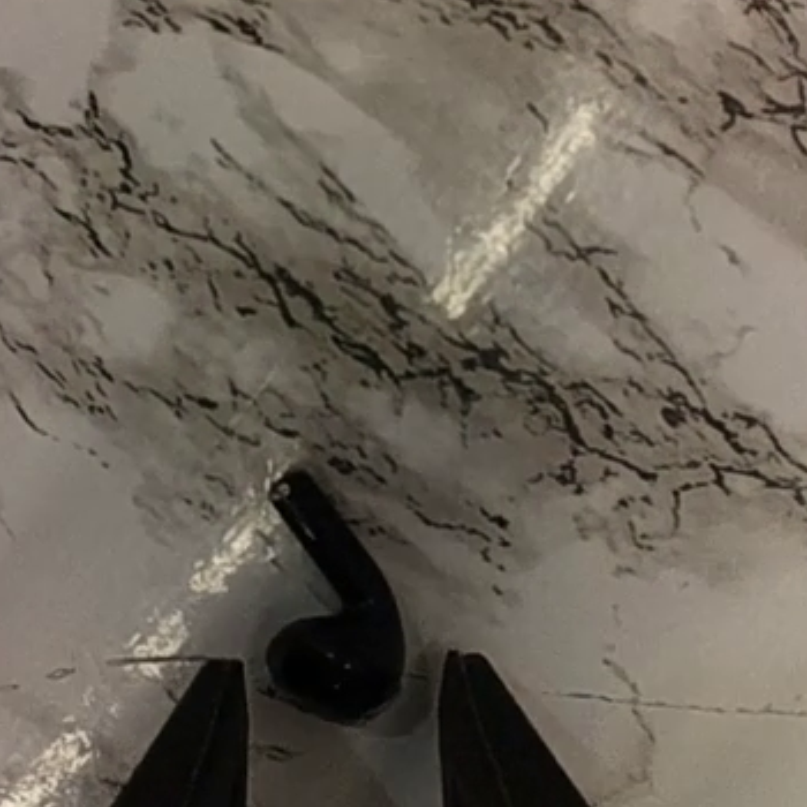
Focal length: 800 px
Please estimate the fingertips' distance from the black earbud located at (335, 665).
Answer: 4mm
